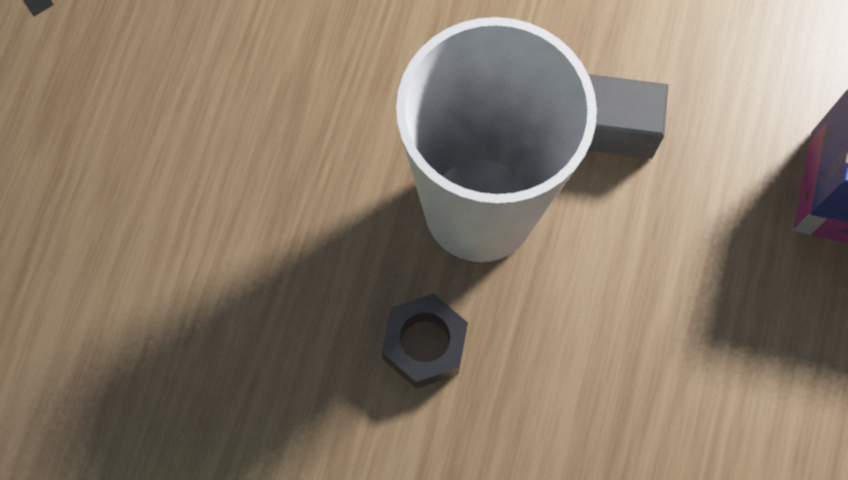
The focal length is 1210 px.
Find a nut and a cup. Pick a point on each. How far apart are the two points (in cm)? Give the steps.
Nut: at (415, 315), depth ≈ 49.1 cm
Cup: at (493, 131), depth ≈ 49.7 cm
Offset in the image plane ≈ 8.2 cm
Depth offset = 49.7 - 49.1 = 0.6 cm
Total distance = sqrt(offset in the image plane^2 + depth offset^2) = sqrt(8.2^2 + 0.6^2) = 8.2 cm
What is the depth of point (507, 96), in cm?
46.8
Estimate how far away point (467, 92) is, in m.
0.465
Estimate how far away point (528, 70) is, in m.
0.445
